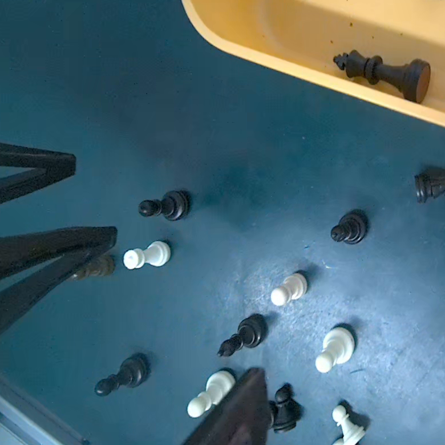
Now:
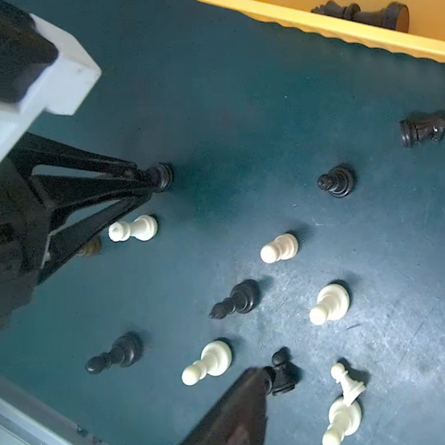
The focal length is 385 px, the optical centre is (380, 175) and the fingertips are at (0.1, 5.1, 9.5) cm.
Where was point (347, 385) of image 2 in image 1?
[348, 429]
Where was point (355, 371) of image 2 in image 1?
[356, 414]
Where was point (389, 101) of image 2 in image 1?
[406, 153]
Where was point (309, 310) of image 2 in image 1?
[314, 351]
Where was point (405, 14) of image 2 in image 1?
[427, 73]
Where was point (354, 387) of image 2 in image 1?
[354, 432]
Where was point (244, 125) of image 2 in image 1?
[261, 163]
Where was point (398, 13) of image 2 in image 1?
[420, 72]
